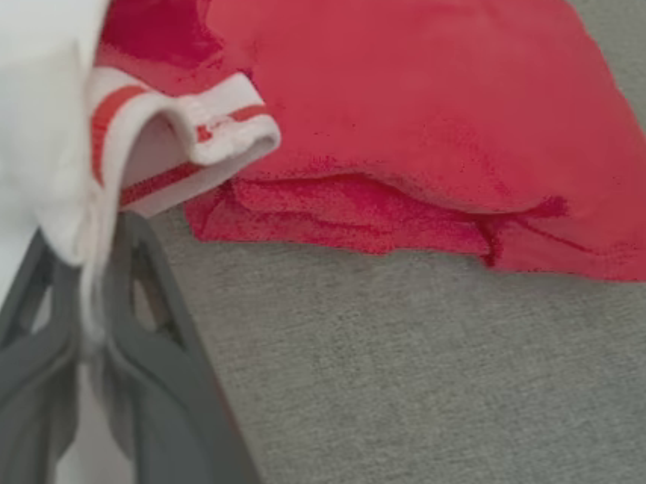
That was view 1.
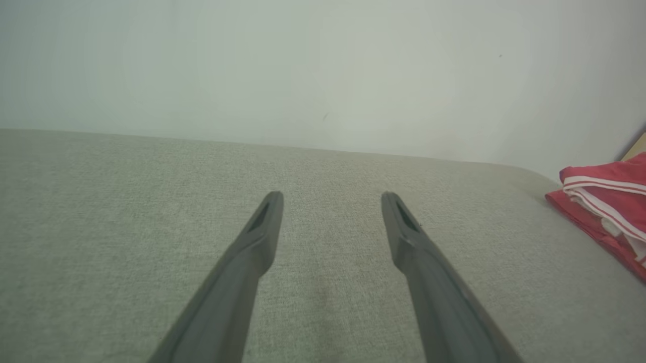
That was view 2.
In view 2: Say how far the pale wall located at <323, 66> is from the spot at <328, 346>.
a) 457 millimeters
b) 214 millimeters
a) 457 millimeters
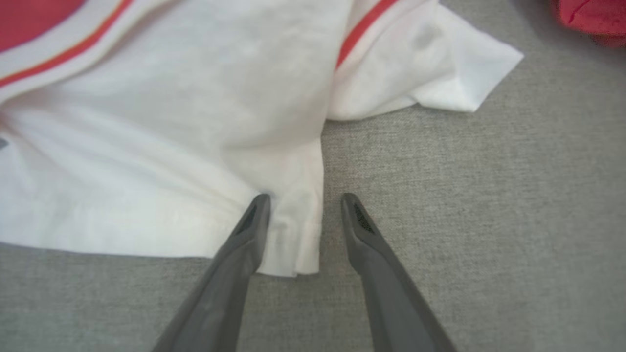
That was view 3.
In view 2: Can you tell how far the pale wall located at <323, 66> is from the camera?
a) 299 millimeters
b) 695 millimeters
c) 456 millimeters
c) 456 millimeters
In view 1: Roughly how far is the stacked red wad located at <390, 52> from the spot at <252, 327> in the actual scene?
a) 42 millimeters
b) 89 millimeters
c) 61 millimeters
b) 89 millimeters
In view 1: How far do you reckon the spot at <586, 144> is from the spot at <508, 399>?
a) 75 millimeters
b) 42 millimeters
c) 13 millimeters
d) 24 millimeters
a) 75 millimeters
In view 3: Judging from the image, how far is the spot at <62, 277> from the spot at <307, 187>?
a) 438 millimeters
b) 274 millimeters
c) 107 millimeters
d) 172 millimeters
c) 107 millimeters
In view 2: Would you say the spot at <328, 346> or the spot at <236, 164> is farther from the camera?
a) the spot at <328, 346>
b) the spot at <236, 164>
b) the spot at <236, 164>
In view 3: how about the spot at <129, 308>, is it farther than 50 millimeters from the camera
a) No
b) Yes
b) Yes
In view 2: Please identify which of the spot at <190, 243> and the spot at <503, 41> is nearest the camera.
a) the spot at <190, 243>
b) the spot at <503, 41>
a) the spot at <190, 243>
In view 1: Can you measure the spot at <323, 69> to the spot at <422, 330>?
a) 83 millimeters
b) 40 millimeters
a) 83 millimeters
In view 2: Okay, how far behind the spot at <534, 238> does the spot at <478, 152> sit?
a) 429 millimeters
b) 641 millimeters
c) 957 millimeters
a) 429 millimeters
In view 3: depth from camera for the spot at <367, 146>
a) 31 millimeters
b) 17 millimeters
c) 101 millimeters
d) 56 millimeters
c) 101 millimeters
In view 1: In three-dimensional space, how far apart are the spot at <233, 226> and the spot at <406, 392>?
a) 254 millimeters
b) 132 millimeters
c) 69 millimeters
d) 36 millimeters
c) 69 millimeters
